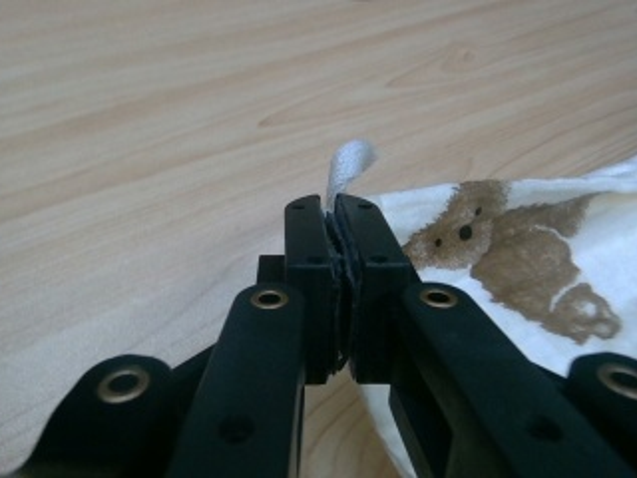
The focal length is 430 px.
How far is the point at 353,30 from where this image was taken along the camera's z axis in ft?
0.852

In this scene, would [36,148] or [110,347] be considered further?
[36,148]

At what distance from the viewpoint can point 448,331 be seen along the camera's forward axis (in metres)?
0.069

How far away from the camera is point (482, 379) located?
0.059m

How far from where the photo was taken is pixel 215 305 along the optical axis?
15.4 centimetres

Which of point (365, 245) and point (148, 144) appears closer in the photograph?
point (365, 245)

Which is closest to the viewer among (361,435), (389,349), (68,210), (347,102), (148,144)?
(389,349)

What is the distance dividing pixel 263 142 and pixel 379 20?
5.07 inches

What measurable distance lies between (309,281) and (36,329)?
4.34 inches

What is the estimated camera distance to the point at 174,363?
141mm

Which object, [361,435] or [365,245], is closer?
[365,245]

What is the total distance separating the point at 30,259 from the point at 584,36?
0.340 metres

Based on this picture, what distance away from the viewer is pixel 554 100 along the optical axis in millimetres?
247

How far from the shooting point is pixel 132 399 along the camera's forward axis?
0.187ft

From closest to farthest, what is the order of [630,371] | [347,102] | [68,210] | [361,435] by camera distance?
[630,371] < [361,435] < [68,210] < [347,102]

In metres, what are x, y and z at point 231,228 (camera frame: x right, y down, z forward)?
(-0.035, -0.004, 0.173)

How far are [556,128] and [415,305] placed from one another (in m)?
0.204

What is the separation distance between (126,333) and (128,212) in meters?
0.052

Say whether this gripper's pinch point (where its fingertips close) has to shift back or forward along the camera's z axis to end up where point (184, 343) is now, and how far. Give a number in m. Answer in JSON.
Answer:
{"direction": "forward", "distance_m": 0.034}

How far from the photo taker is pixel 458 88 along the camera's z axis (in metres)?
0.241

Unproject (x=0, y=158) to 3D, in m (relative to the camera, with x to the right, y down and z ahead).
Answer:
(-0.135, -0.034, 0.176)

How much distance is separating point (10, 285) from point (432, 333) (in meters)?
0.150

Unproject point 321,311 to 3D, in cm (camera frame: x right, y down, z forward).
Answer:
(0.0, 1.4, 8.6)

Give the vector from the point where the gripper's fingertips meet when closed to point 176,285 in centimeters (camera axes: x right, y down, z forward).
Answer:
(-5.7, 1.5, 4.4)

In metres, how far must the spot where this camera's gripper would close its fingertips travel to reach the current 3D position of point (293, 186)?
0.082

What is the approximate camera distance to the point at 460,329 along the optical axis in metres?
0.070

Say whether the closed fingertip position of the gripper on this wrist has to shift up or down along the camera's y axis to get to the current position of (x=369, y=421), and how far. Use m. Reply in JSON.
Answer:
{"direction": "down", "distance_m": 0.057}
